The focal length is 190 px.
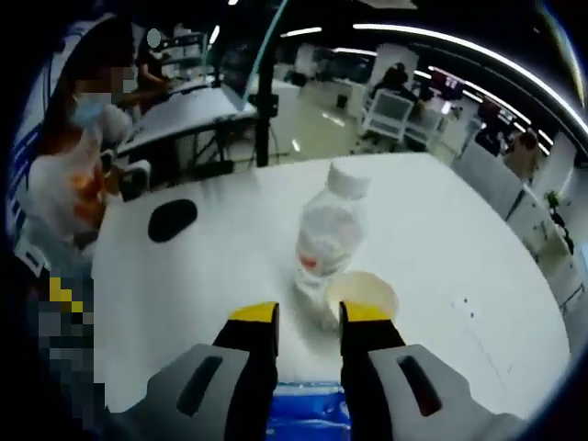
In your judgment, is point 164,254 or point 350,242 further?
point 164,254

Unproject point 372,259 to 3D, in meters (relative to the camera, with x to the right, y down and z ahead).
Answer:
(0.111, 0.070, 0.292)

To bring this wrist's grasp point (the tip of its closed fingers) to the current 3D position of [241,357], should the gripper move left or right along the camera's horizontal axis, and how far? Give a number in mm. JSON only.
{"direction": "left", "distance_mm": 34}

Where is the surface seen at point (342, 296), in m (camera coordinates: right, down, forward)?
(0.035, 0.073, 0.164)

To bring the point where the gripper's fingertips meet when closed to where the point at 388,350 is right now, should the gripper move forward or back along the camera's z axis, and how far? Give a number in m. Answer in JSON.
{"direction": "back", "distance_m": 0.074}

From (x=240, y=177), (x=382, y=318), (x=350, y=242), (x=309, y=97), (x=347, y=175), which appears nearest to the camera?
(x=382, y=318)

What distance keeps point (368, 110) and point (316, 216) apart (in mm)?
2163

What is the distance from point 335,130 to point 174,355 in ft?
10.087

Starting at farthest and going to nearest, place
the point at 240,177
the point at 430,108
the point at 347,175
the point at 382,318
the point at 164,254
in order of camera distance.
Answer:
the point at 430,108
the point at 240,177
the point at 164,254
the point at 347,175
the point at 382,318

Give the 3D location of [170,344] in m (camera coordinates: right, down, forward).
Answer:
(-0.160, 0.156, 0.154)

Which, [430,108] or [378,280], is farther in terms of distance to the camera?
[430,108]

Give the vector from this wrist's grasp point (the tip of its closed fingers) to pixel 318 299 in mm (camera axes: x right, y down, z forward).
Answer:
(8, 53, 108)

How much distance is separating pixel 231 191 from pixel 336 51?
15.250 ft

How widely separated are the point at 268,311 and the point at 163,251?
0.255 meters

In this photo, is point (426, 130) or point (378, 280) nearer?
point (378, 280)

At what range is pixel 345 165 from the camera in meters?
0.134

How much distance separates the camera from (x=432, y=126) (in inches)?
84.61

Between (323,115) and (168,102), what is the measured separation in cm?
341.3

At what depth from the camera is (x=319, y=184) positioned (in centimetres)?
42.0

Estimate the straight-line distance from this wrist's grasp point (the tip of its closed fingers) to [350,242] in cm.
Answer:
5.5

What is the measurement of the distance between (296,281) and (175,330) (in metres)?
0.173

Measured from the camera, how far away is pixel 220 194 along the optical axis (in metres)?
0.355

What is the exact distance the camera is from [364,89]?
3.024 meters

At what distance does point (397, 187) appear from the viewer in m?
0.461

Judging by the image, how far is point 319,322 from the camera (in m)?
0.212

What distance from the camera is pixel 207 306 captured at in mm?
204

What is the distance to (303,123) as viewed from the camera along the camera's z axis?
2.824m
